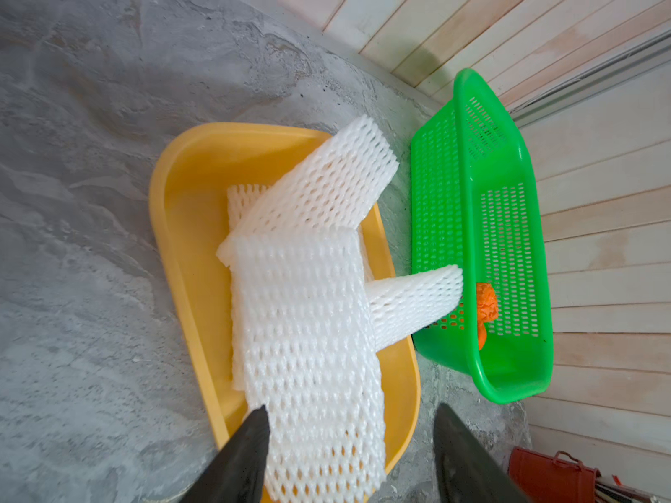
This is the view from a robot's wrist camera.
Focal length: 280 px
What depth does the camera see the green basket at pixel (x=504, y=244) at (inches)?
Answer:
roughly 18.3 in
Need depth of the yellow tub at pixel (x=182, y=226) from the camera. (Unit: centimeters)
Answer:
roughly 19.6 cm
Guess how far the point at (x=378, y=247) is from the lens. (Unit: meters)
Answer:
roughly 0.242 m
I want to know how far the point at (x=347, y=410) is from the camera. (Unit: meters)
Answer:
roughly 0.163 m
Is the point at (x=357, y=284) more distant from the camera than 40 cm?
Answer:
no
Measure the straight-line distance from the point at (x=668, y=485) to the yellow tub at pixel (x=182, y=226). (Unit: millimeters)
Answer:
roughly 832 mm
